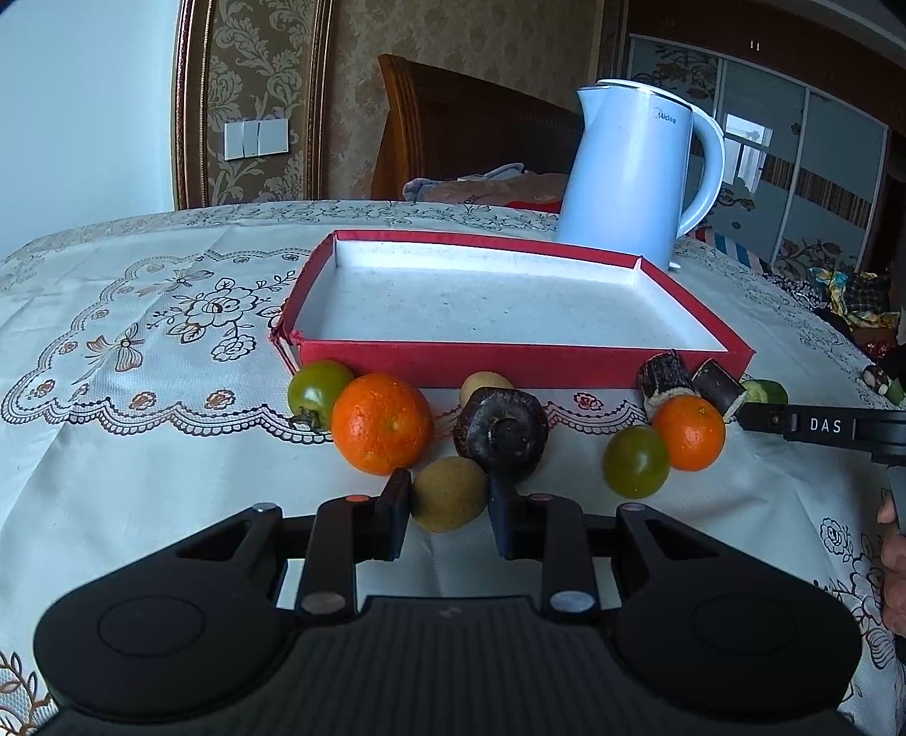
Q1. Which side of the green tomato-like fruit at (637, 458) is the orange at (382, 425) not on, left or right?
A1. Right

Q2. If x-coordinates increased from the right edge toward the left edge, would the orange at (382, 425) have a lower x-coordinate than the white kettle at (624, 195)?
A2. No

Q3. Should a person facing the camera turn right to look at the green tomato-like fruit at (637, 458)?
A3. No

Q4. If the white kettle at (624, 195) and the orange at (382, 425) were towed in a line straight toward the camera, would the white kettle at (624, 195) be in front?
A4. No

